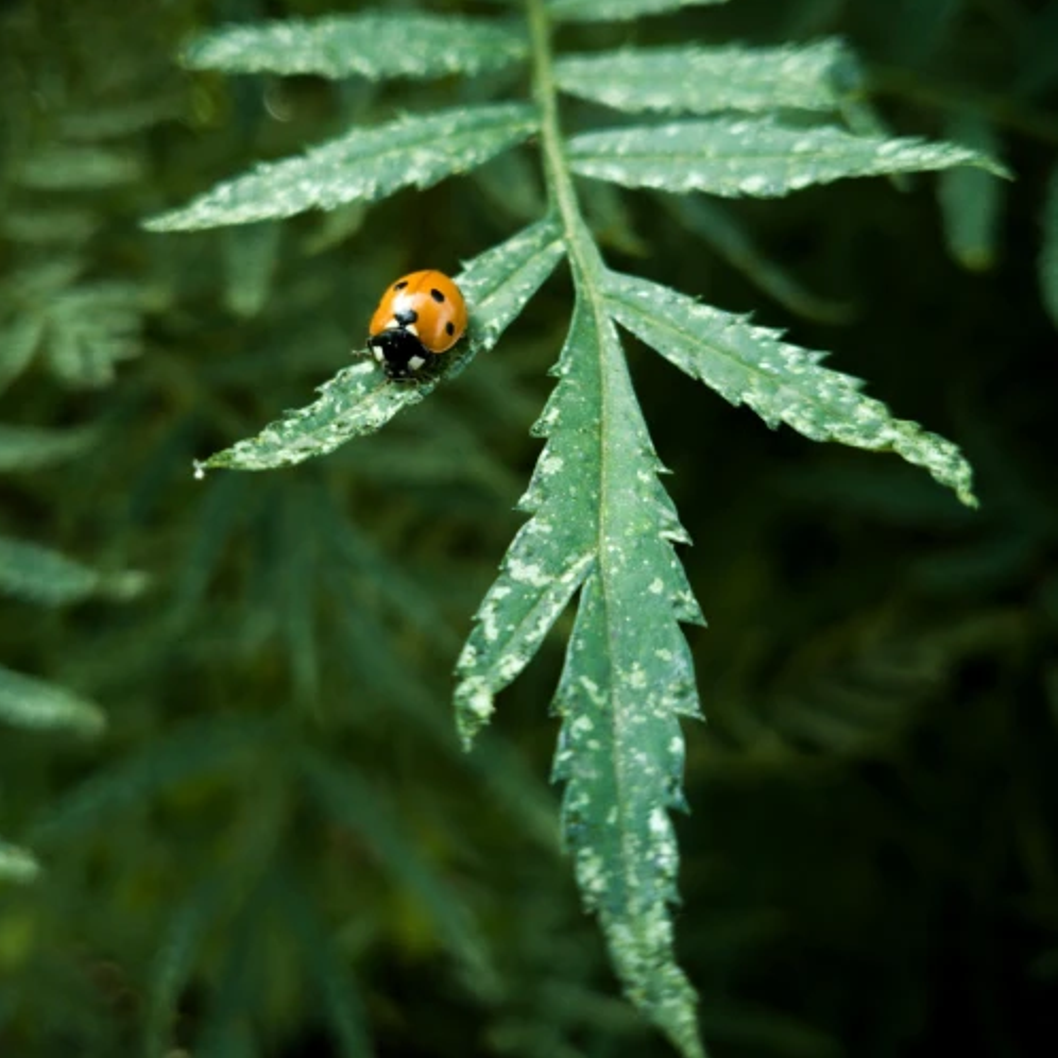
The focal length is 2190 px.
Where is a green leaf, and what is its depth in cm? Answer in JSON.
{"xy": [602, 657], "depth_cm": 11.6}
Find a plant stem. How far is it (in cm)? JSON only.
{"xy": [551, 128], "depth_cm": 14.4}
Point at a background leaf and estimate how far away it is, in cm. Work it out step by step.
Location: (746, 156)
Endpoints: (568, 151), (980, 160)
Size in pixels = sqrt((980 - 568)^2 + (160 - 151)^2) = 412 px
Physical size ≈ 2.6 cm
Depth = focal length * physical size / size in pixels = 2190 * 2.6 / 412 = 13.8 cm
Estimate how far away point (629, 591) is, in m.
0.12
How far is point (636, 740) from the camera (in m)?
0.12
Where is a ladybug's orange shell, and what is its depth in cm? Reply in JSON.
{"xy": [428, 309], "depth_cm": 13.4}
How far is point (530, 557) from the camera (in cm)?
11.8
